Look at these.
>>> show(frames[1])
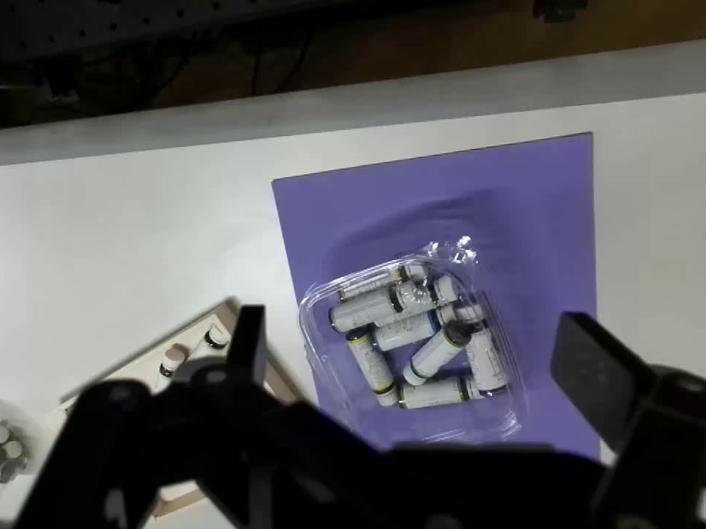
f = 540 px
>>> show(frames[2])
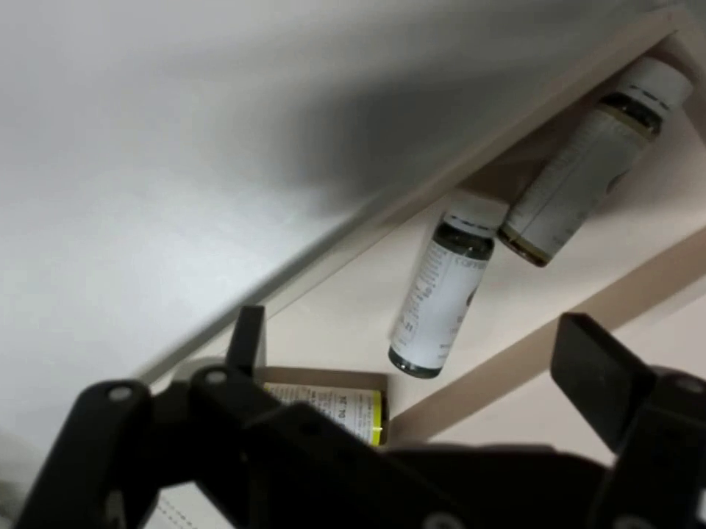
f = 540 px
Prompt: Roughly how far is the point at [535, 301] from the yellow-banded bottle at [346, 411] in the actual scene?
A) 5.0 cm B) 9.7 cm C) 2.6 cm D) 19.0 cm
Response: B

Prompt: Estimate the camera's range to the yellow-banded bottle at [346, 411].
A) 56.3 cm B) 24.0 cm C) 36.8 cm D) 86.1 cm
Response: B

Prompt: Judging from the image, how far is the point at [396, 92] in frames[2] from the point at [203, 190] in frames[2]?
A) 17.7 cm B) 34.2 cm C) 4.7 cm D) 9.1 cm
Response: D

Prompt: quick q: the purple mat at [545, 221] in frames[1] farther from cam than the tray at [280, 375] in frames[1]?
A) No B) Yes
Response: A

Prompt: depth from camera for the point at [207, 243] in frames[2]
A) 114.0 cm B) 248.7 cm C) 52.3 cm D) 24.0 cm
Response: D

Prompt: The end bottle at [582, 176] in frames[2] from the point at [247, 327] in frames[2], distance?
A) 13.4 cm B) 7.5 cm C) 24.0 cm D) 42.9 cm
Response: A

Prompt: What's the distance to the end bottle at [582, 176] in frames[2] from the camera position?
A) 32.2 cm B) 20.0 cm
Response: B

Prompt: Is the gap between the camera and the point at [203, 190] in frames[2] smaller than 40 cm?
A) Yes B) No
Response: A

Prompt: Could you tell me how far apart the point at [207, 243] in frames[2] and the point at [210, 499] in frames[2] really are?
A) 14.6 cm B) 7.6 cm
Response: A

